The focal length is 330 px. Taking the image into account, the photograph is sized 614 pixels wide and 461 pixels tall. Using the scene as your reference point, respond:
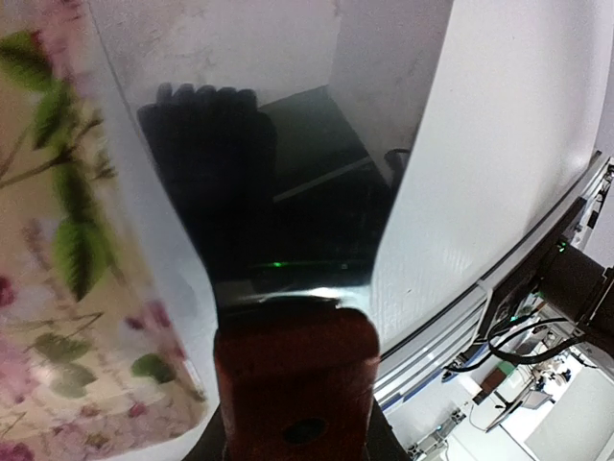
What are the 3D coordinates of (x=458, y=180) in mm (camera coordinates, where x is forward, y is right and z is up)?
(141, 75, 21)

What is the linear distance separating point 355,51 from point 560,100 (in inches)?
7.82

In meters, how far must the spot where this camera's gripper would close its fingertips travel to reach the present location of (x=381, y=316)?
0.086

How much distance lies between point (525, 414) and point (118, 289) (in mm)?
5377

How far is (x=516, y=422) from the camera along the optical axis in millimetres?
3354

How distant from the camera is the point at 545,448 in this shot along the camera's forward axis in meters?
2.880

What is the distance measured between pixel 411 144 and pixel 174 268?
3.56 inches

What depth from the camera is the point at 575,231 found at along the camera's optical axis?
28.3cm

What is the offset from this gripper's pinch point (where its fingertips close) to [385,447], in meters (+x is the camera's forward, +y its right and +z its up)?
(-0.037, 0.018, 0.005)

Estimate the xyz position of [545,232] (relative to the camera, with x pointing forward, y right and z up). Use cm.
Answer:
(24.2, 22.7, -0.7)

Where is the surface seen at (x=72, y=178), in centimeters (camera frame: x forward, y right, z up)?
(6.1, -5.1, 1.1)

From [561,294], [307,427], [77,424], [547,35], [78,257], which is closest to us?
[307,427]

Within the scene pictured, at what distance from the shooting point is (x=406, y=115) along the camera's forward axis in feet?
0.331

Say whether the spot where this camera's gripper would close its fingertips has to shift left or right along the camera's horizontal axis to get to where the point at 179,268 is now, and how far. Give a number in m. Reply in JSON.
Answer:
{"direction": "left", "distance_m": 0.034}

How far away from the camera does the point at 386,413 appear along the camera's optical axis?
9.09 inches

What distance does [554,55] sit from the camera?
13.8 centimetres

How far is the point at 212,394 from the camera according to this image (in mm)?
127

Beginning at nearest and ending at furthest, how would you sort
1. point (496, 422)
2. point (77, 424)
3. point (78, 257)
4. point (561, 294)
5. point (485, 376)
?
point (78, 257), point (77, 424), point (561, 294), point (485, 376), point (496, 422)

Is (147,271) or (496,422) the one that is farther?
(496,422)

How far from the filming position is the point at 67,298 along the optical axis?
0.073 m

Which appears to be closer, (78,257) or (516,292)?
(78,257)

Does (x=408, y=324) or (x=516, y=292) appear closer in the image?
(x=408, y=324)

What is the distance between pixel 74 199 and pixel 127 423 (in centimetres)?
10.1

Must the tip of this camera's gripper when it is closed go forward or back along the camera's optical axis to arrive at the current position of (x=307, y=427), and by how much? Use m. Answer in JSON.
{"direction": "back", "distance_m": 0.046}

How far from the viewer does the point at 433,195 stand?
0.136 m

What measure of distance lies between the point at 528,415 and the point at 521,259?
202.92 inches
